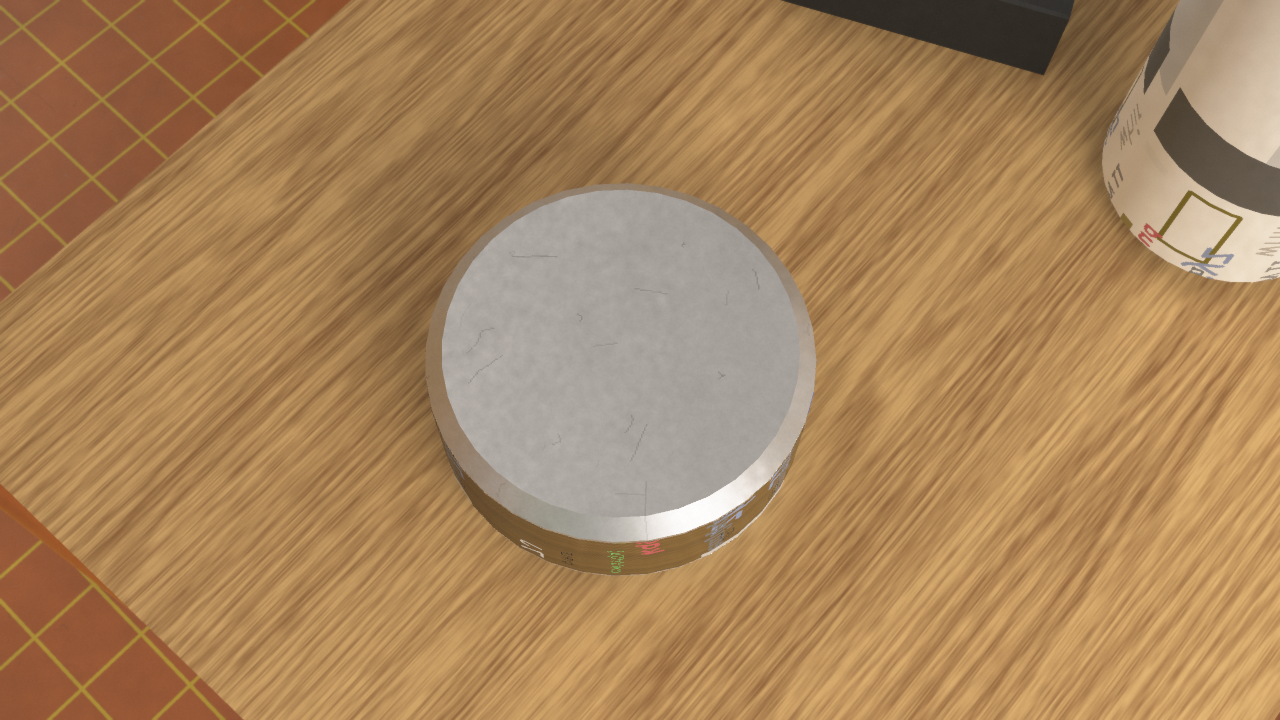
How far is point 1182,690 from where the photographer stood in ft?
1.06

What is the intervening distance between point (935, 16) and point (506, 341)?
14.9 cm

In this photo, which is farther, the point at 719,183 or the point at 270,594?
the point at 719,183

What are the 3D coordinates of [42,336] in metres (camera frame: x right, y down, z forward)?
(-0.144, -0.006, 0.354)

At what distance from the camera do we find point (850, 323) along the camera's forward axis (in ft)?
1.17

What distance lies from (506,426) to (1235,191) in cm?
16.8

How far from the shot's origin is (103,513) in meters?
0.34

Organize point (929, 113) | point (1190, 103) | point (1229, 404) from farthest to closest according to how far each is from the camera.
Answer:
point (929, 113), point (1229, 404), point (1190, 103)

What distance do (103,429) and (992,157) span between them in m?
0.23

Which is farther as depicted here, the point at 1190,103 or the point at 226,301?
the point at 226,301

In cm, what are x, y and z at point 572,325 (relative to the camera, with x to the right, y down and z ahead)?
(-1.5, -0.7, 31.8)

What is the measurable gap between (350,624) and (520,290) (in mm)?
83

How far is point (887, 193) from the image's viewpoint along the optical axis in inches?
14.65

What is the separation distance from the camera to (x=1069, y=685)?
1.061 ft

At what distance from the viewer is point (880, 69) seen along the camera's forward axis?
38.7 cm

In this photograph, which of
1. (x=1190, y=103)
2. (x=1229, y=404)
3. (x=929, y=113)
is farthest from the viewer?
(x=929, y=113)

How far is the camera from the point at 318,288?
0.36 m

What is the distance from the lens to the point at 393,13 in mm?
392

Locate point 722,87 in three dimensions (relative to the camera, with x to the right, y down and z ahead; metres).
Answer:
(0.022, -0.071, 0.384)

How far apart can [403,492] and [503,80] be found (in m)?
0.11

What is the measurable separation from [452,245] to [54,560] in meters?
0.52

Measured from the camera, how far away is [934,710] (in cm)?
32.1
